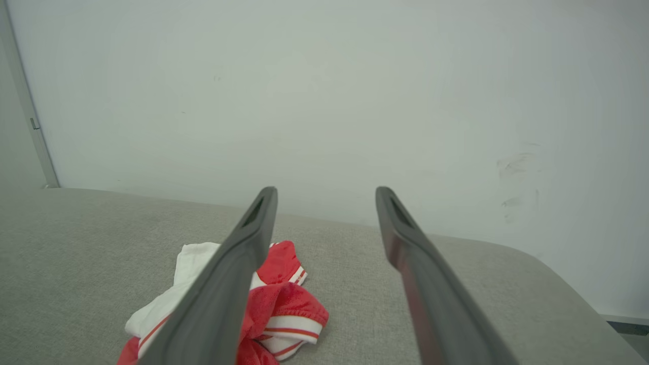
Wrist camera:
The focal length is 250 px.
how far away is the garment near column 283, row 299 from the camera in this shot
about 22.6 centimetres
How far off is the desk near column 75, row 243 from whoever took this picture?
about 34.6 centimetres
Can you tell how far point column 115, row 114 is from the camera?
about 69.3 centimetres
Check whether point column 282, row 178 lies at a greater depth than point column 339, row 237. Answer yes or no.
yes
